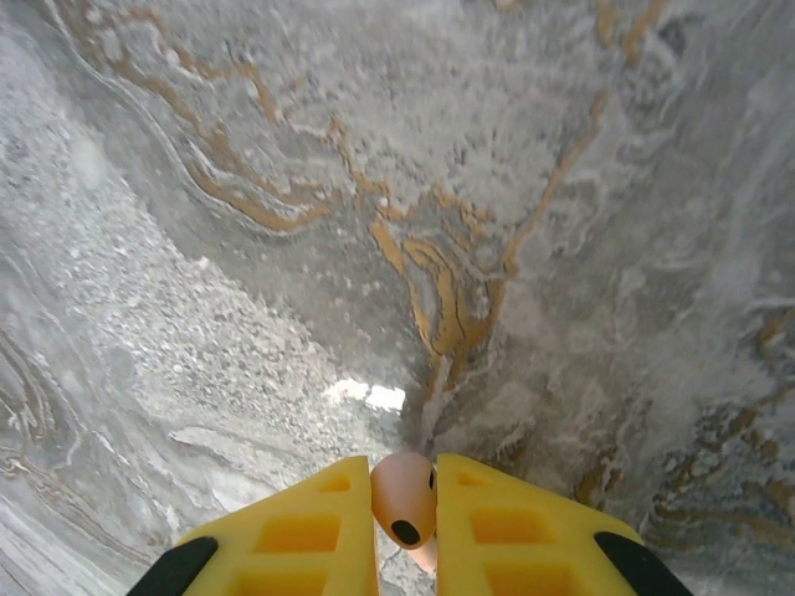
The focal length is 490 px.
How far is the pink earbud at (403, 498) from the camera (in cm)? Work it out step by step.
Physical size ≈ 1.6 cm
Edges: (403, 451), (403, 548)
Size in pixels = 548 − 451 = 97 px
Depth = focal length × physical size / size in pixels = 490 × 1.6 / 97 = 8.1 cm
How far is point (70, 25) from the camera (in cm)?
10.4
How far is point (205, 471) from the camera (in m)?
0.133
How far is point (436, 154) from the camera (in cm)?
7.8
